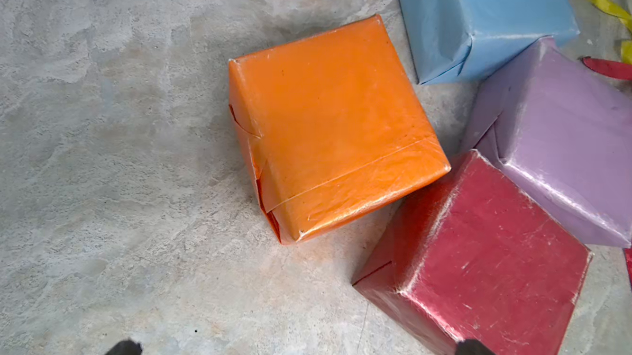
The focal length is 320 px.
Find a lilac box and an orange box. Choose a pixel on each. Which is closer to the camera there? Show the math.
Lilac box: pixel (557, 128), depth ≈ 27.7 cm
Orange box: pixel (339, 144), depth ≈ 23.1 cm
Depths: 23.1 < 27.7
Answer: orange box
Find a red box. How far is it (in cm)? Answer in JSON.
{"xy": [475, 268], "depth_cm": 23.7}
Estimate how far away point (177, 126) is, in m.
0.289
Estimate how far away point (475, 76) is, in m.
0.344
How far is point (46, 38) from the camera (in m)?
0.283
